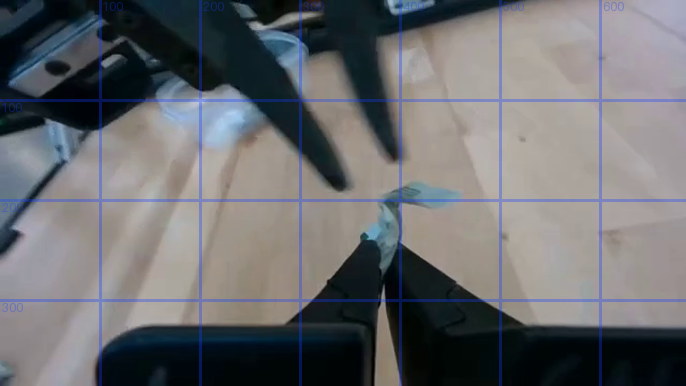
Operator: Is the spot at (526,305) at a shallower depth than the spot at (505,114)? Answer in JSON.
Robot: {"answer": true}
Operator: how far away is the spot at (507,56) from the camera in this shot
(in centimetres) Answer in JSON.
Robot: {"answer_cm": 31.2}
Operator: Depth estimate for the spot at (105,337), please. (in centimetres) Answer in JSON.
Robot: {"answer_cm": 21.4}
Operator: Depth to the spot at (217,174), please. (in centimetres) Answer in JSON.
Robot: {"answer_cm": 30.2}
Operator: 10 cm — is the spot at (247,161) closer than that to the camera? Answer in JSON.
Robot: {"answer": false}
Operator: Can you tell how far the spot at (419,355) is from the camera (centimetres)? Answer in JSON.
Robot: {"answer_cm": 6.9}
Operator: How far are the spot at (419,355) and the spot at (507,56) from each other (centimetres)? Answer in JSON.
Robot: {"answer_cm": 31.7}
